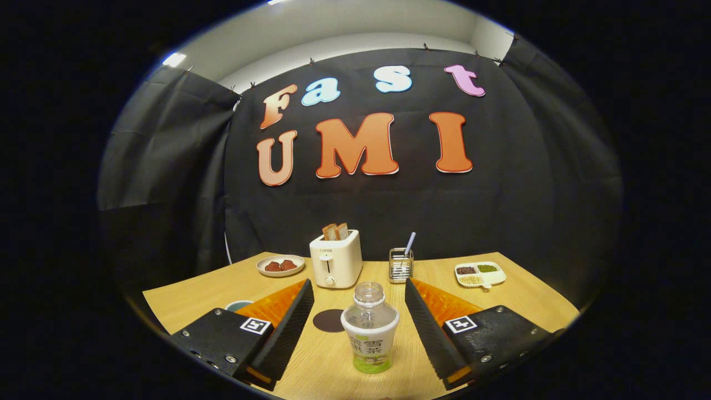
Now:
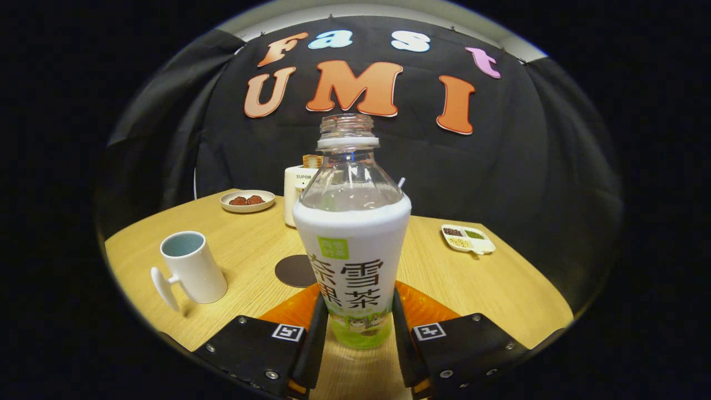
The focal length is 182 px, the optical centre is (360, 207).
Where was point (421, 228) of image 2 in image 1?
[437, 271]
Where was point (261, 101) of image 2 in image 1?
[274, 168]
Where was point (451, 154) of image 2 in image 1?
[456, 195]
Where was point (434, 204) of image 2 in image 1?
[446, 246]
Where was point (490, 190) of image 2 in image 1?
[500, 219]
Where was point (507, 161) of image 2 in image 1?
[510, 185]
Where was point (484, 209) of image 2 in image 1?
[497, 235]
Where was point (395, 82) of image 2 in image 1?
[389, 134]
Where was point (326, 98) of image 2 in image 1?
[332, 164]
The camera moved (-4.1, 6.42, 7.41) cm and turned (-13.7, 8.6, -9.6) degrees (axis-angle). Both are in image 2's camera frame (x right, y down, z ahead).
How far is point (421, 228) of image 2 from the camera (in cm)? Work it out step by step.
Match in image 1: (437, 271)
Lens distortion: too large to triangulate
Estimated depth ≈ 48.7 cm
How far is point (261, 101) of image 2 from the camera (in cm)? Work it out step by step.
Match in image 1: (274, 168)
Lens distortion: too large to triangulate
Estimated depth ≈ 56.8 cm
